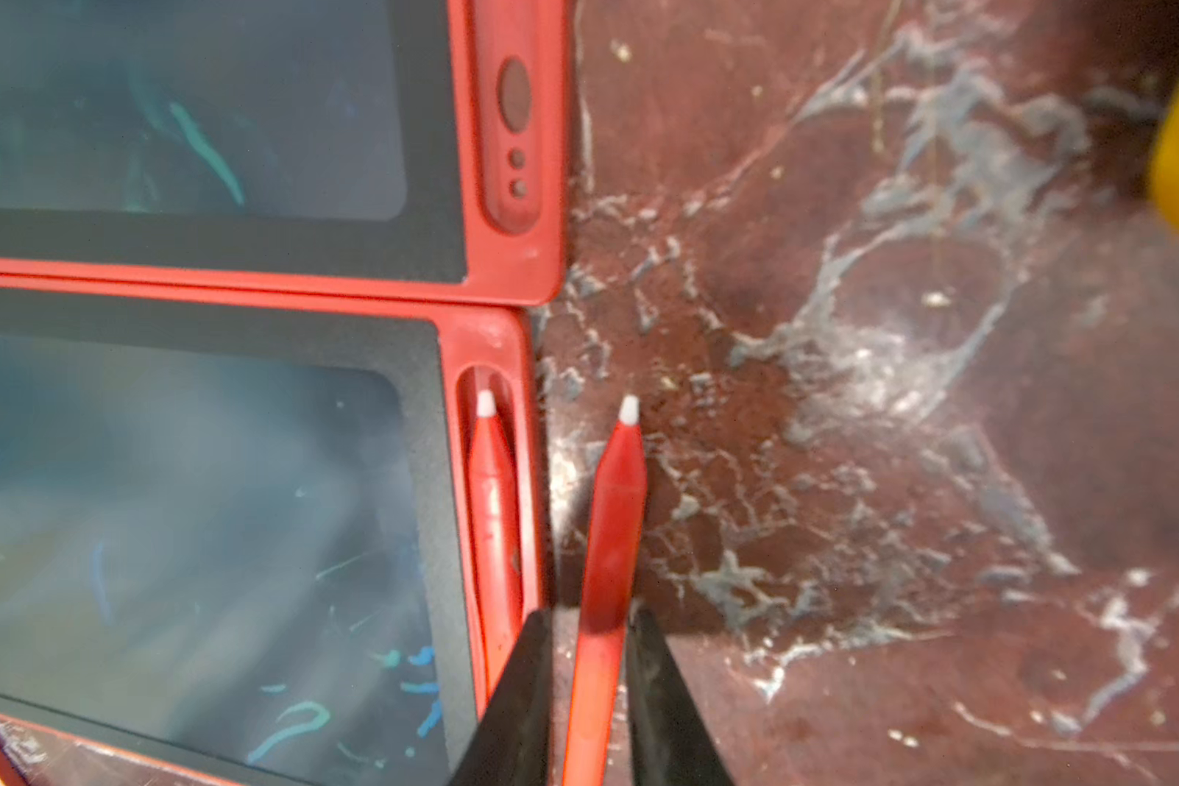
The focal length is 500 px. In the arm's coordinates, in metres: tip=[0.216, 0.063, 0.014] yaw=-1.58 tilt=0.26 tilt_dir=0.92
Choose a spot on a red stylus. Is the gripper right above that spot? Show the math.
Red stylus: at (612, 524)
Where the gripper would land: (590, 633)
Error right in the image ≈ 0.004 m
Error up in the image ≈ 0.024 m
Image right, in the arm's axes = (cos(yaw), sin(yaw)) = (cos(-1.58), sin(-1.58)) = (-0.009, -1.000)
Image up, in the arm's axes = (-sin(yaw), cos(yaw)) = (1.000, -0.009)
Move = error right × image right + error up × image up = 0.004 × (-0.009, -1.000) + 0.024 × (1.000, -0.009) = (0.024, -0.004) m
Target = tip + move = (0.216, 0.063) + (0.024, -0.004) = (0.240, 0.059) m
Length of the move = √(0.024² + (-0.004)²) = 0.024 m
Lined up (within 0.02 m)? 0.024 ≥ 0.02, so no
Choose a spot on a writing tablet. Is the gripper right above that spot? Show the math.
Writing tablet: at (160, 530)
Where the gripper would land: (590, 633)
Error right in the image ≈ -0.105 m
Error up in the image ≈ 0.004 m
Image right, in the arm's axes = (cos(yaw), sin(yaw)) = (cos(-1.58), sin(-1.58)) = (-0.009, -1.000)
Image up, in the arm's axes = (-sin(yaw), cos(yaw)) = (1.000, -0.009)
Move = error right × image right + error up × image up = -0.105 × (-0.009, -1.000) + 0.004 × (1.000, -0.009) = (0.005, 0.105) m
Target = tip + move = (0.216, 0.063) + (0.005, 0.105) = (0.221, 0.168) m
Length of the move = √(0.005² + 0.105²) = 0.105 m
Lined up (within 0.02 m)? 0.105 ≥ 0.02, so no
